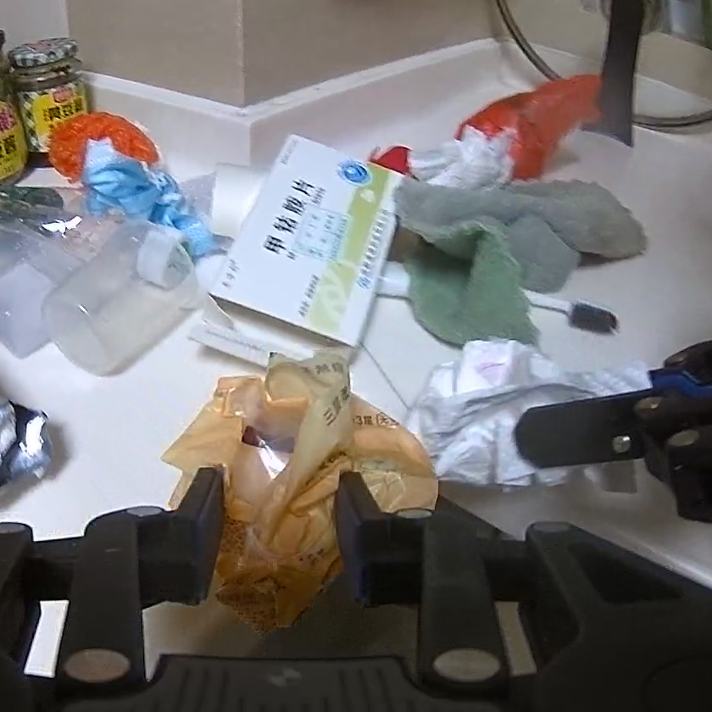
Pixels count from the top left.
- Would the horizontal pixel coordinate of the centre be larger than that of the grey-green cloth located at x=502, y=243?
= no
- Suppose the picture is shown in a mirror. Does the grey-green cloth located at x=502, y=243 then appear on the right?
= no
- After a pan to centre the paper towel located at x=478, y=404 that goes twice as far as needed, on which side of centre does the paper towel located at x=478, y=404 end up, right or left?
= left
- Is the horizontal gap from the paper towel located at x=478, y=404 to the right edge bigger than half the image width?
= no
